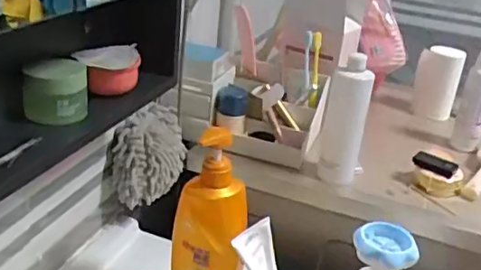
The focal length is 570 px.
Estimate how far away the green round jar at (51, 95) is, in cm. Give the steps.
Edges: (54, 58), (54, 125)
Real size: about 7.1 cm
Size in the image = 125 - 58 = 67 px
Distance = focal length * real size / size in the image = 570 * 7.1 / 67 = 60.4 cm
